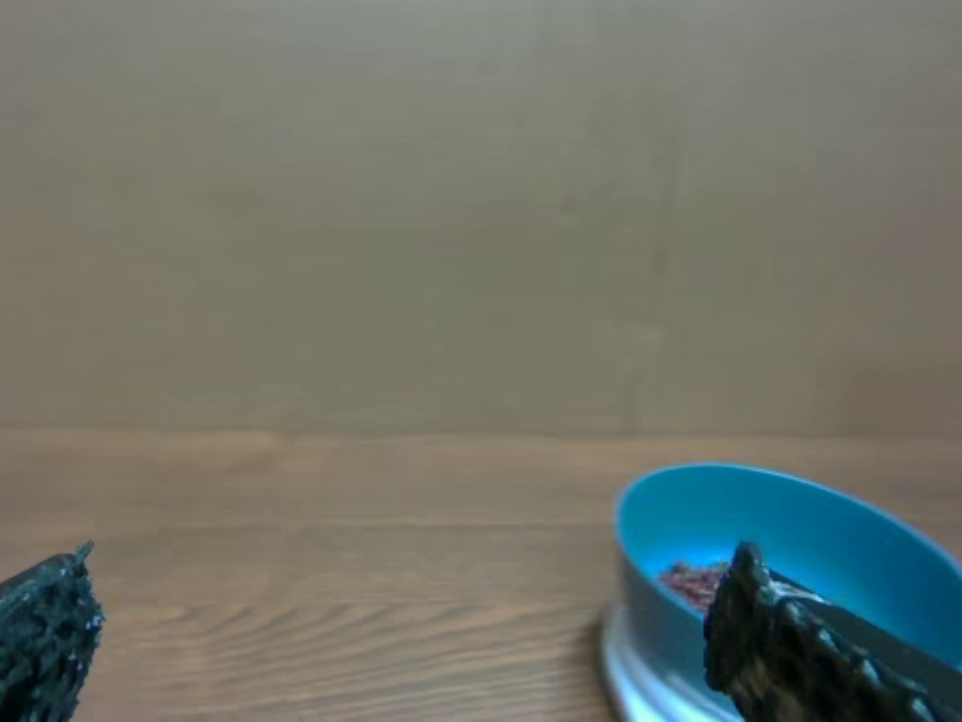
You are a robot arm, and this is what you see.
Prompt: Please say if the bowl at (698,508) is on the left or right of the tool.
Response: right

Prompt: How far is the bowl at (698,508) from me, looking through this camera? (in millimetres)
Response: 407

